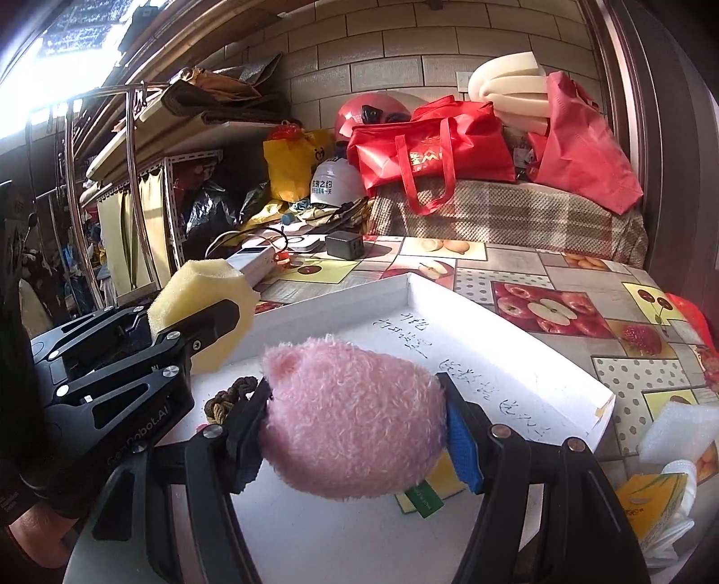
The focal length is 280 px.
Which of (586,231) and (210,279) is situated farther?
(586,231)

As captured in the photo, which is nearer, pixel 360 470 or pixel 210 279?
pixel 360 470

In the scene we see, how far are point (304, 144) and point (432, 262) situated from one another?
60.2 cm

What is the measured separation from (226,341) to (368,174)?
59.0cm

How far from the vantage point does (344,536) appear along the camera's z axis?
0.11 meters

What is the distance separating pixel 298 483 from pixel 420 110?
2.464 ft

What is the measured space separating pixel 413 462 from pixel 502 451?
0.097 feet

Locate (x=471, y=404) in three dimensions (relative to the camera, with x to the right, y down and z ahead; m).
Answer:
(0.042, 0.037, 0.090)

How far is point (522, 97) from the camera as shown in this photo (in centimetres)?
43.5

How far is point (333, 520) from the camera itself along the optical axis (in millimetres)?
117

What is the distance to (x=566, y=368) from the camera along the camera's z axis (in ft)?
0.48

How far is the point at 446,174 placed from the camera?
1.651ft

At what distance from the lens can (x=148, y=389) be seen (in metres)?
0.07

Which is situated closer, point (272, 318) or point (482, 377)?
point (482, 377)

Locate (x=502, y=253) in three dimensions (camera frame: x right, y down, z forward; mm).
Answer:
(253, -86, 427)

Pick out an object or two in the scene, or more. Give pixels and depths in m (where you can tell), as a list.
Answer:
- white foam block (674, 431)
- yellow packet (651, 502)
- fluffy pink plush toy (351, 418): 0.083 m

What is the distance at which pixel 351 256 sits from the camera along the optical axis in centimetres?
45.7

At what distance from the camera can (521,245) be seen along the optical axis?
537 millimetres
